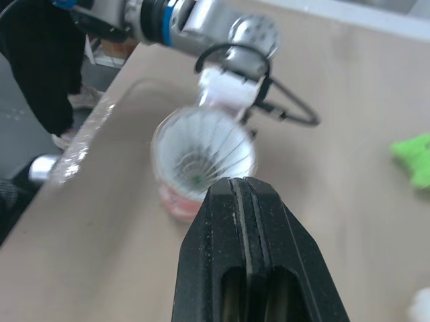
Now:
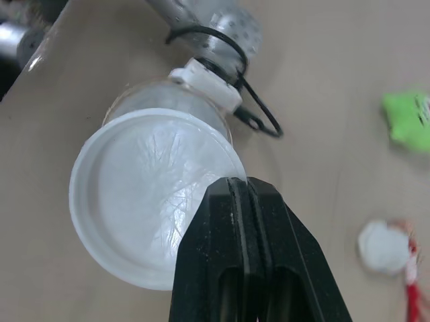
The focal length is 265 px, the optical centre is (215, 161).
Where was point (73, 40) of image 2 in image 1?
[73, 191]
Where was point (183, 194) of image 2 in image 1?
out of view
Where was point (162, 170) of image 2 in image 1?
out of view
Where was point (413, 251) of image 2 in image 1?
out of view
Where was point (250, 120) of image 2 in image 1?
moved
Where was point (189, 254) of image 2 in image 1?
on the gripper
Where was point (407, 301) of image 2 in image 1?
out of view
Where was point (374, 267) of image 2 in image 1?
out of view
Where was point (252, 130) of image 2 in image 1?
hidden
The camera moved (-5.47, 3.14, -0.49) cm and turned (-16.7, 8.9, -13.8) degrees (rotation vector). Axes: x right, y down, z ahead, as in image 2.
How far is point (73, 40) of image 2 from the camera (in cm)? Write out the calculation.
Same point in image 1: (73, 191)
Lens distortion: small
With the camera's turn undone = (73, 191) rotated by (16.7, -8.9, 13.8) degrees = (16, 67)
Disparity in x = 16 - 73 = -57 px
Pixels from centre = 16 - 215 = -199 px
Depth = (focal length × move right - pixels from centre × move ahead) / disparity = (265 × (-5.47) - (-199) × (-0.49)) / (-57) = (-1449.55 - 97.51) / (-57) = -1547.06 / (-57) = 27.1 cm
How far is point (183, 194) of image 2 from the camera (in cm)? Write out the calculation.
Same point in image 1: out of view, so can't triangulate
Depth by eye ≈ 11.0 cm
